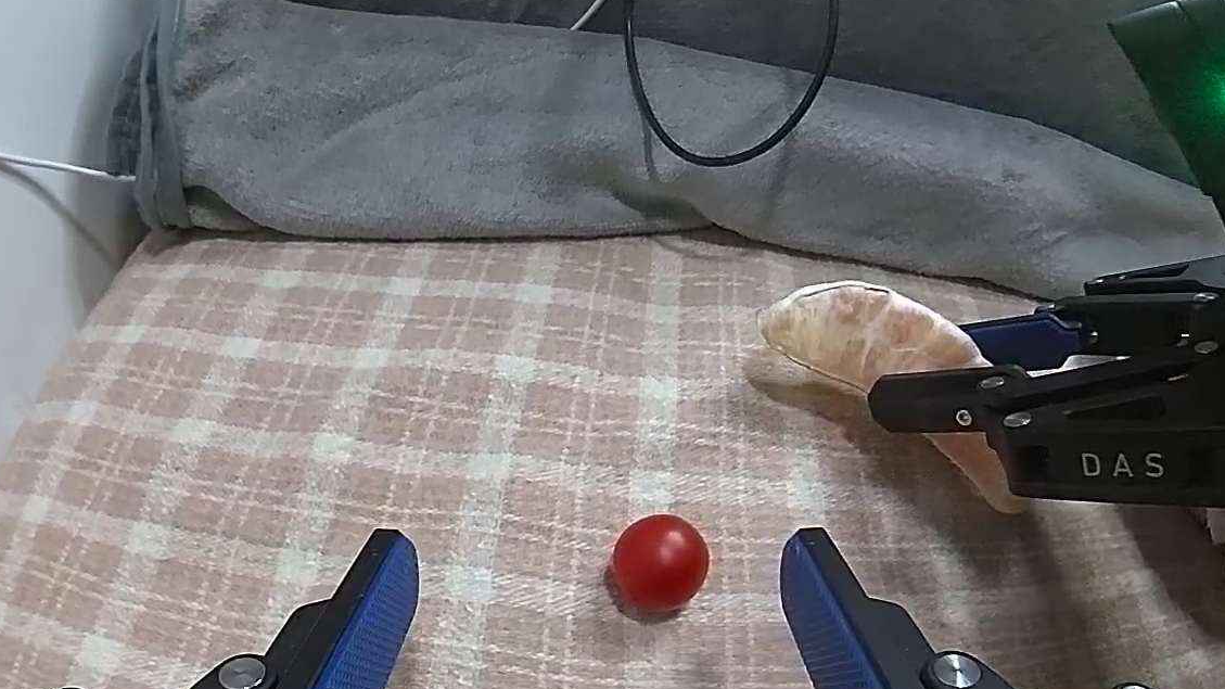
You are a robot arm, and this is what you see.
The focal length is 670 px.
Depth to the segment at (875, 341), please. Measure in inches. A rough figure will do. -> 8 in
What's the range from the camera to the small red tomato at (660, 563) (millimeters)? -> 161 mm
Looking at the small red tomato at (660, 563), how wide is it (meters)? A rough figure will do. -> 0.03 m
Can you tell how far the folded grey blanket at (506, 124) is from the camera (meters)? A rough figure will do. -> 0.25 m
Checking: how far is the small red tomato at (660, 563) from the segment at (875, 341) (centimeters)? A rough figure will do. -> 10 cm
